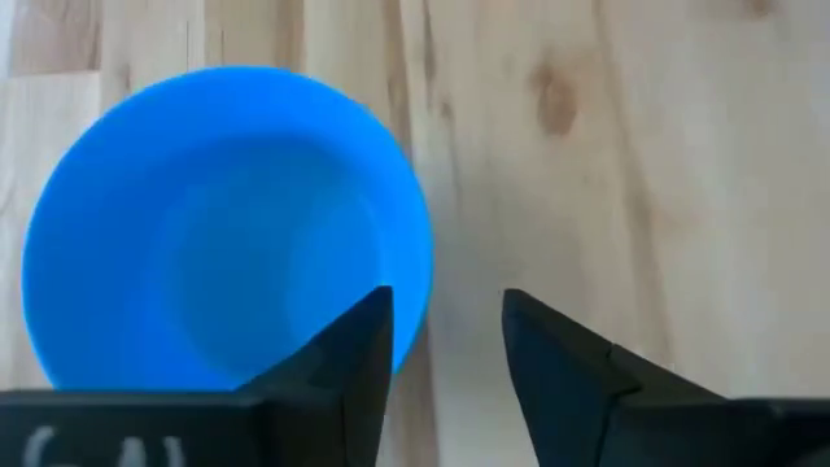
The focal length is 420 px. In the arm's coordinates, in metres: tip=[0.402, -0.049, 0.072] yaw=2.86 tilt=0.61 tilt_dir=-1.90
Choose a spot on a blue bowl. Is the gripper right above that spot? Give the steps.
Blue bowl: pixel (228, 215)
Where the gripper would land: (437, 326)
Gap right in the image ~ -0.086 m
Gap up in the image ~ 0.043 m
Image right, in the arm's axes = (cos(yaw), sin(yaw)) = (cos(2.86), sin(2.86)) = (-0.961, 0.278)
Image up, in the arm's axes = (-sin(yaw), cos(yaw)) = (-0.278, -0.961)
Move = gap right * image right + gap up * image up = -0.086 * (-0.961, 0.278) + 0.043 * (-0.278, -0.961) = (0.071, -0.065) m
Goal = tip + move = (0.402, -0.049) + (0.071, -0.065) = (0.473, -0.114) m
Distance to move = sqrt(0.071**2 + (-0.065)**2) = 0.096 m
Lined up (within 0.02 m)? 0.096 >= 0.02, so no
